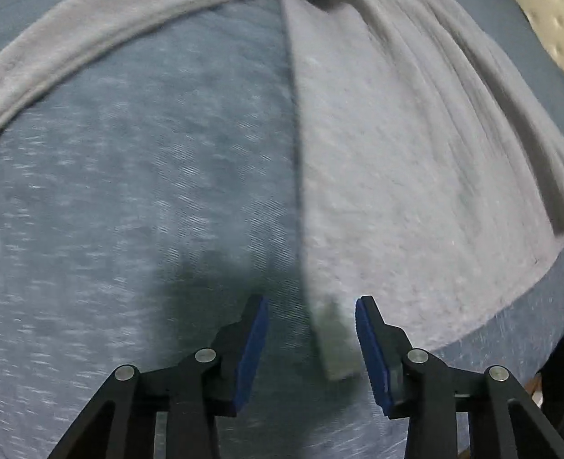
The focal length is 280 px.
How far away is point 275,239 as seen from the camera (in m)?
0.151

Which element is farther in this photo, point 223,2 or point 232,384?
point 223,2

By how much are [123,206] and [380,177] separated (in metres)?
0.155

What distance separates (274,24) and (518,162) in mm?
293

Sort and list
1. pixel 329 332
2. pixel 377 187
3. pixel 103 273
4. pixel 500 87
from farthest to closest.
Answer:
pixel 500 87 > pixel 377 187 > pixel 329 332 > pixel 103 273

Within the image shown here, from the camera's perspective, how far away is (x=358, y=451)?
0.131 m

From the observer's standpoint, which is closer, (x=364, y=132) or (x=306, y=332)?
(x=306, y=332)

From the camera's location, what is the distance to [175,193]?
0.143 meters

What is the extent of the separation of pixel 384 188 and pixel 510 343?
0.188 metres

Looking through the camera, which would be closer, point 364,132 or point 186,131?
point 186,131

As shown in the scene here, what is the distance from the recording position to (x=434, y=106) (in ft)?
0.664

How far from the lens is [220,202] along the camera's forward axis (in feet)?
0.487

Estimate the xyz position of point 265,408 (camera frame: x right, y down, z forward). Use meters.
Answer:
(-0.011, 0.094, 0.127)

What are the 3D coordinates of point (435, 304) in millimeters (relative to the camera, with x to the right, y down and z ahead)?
(100, 50, 160)

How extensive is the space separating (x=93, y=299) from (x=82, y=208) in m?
0.049

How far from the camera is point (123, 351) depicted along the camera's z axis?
0.117 meters

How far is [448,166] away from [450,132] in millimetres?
36

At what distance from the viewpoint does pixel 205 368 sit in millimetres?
72

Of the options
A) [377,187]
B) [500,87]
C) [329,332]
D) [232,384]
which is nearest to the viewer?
[232,384]

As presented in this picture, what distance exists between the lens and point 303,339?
141 millimetres

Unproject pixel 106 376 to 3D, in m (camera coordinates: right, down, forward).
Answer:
(-0.093, 0.075, 0.110)

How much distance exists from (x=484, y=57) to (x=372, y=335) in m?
0.398

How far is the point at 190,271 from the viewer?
5.34 inches
